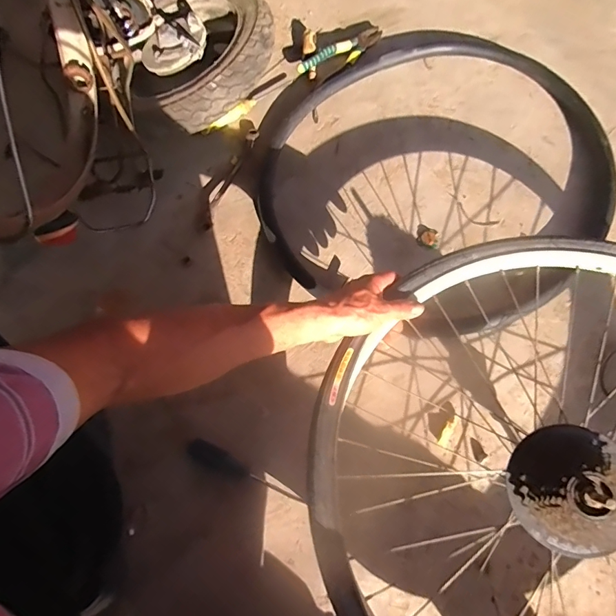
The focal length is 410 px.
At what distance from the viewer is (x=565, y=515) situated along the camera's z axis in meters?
0.418

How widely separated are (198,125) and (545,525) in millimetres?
767

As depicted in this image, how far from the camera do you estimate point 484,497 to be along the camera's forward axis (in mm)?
558

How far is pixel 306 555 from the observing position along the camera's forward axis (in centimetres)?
55.7

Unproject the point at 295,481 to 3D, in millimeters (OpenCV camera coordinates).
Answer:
(-18, 248, 591)

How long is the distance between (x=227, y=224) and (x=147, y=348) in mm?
424

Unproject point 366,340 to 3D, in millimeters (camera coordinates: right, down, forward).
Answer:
(75, 41, 531)

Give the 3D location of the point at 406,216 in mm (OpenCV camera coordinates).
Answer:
(171, -157, 716)

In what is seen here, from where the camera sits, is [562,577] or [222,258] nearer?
[562,577]

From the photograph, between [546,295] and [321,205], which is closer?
[546,295]

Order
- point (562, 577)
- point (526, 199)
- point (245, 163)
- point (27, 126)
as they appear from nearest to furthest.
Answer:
1. point (562, 577)
2. point (526, 199)
3. point (245, 163)
4. point (27, 126)

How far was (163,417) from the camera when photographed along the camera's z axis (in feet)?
2.056

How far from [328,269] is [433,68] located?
0.469 metres

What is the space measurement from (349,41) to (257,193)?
384mm

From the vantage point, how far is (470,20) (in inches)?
34.05

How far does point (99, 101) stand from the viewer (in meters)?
0.673

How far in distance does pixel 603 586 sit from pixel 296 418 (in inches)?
17.05

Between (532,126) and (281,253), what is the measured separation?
1.703ft

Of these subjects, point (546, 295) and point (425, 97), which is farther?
point (425, 97)

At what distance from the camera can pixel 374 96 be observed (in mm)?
804

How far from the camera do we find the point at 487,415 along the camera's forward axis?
1.919 feet

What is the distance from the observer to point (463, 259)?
0.536 m

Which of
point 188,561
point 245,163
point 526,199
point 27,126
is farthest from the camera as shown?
point 27,126
